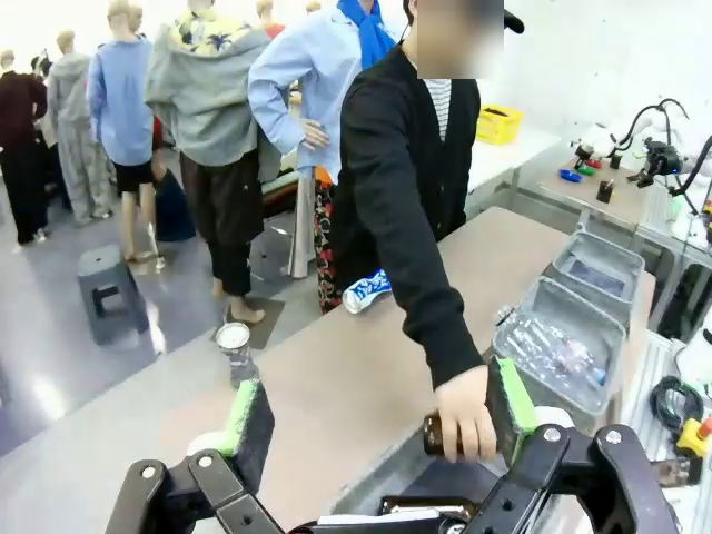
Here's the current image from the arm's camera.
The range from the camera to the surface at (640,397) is 2.6 feet.
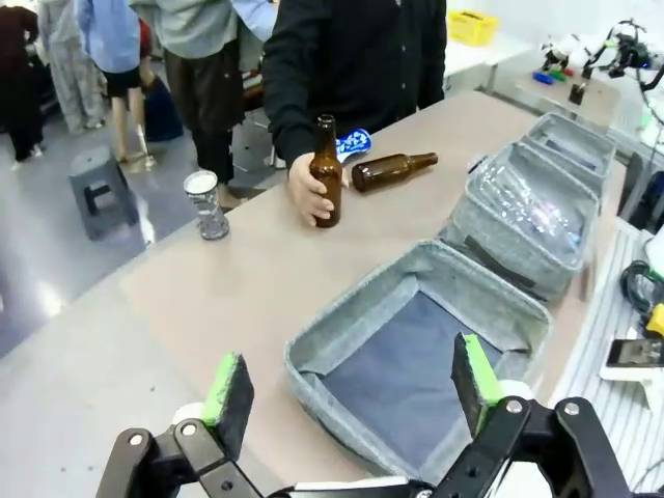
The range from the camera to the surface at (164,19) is 3.8 feet.
